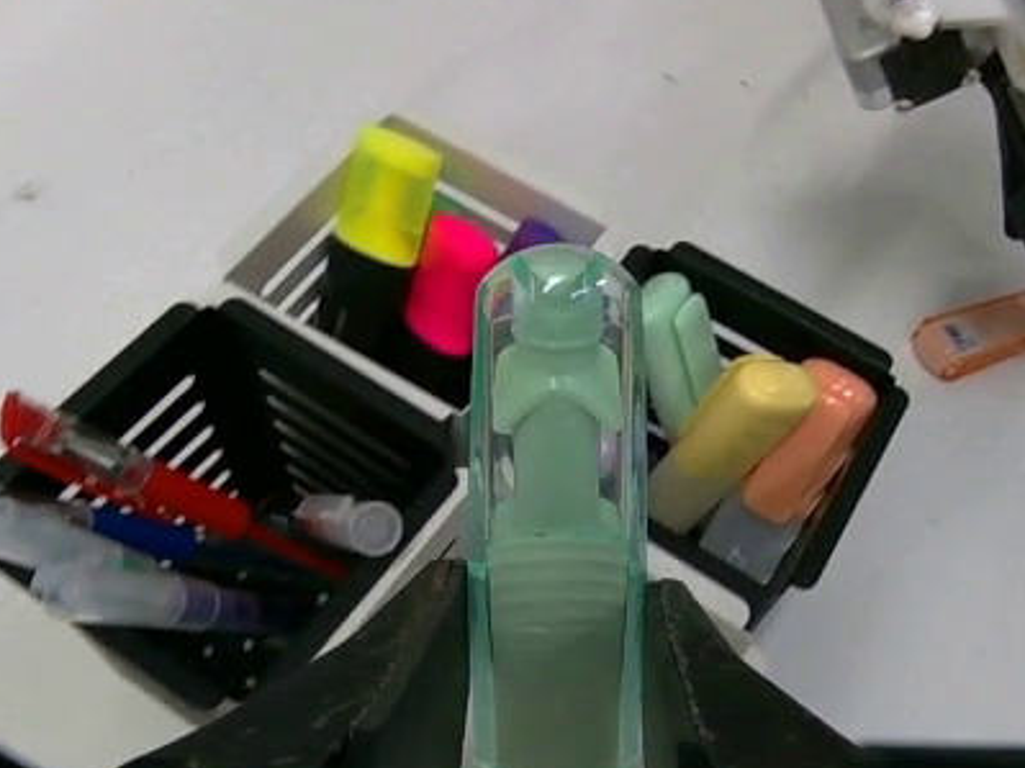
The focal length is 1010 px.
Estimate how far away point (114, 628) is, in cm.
20.9
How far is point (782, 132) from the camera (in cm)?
46.2
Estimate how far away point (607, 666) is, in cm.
14.1
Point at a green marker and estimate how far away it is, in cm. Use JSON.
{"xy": [551, 453], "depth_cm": 13.2}
